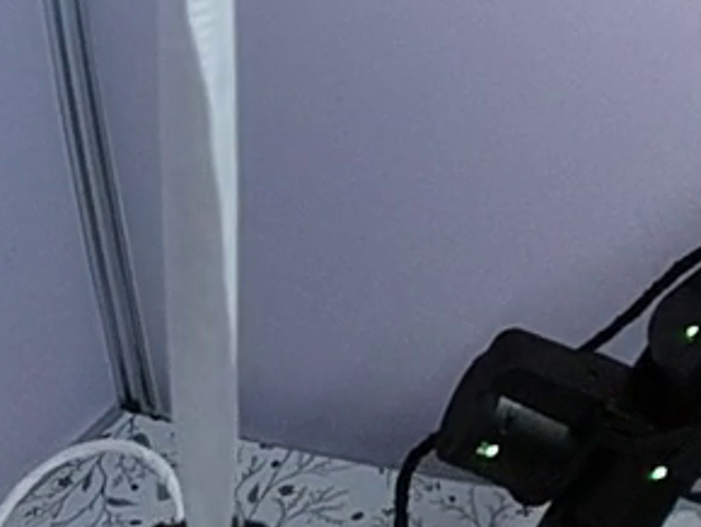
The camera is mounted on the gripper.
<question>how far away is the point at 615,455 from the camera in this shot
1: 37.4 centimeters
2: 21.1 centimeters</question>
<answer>1</answer>
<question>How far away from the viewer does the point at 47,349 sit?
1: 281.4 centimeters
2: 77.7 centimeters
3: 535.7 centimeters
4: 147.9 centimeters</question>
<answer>2</answer>
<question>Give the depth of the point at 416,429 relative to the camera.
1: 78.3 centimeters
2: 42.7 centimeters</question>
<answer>1</answer>
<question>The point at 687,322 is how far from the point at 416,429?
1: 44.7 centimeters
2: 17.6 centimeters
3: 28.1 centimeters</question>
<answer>1</answer>
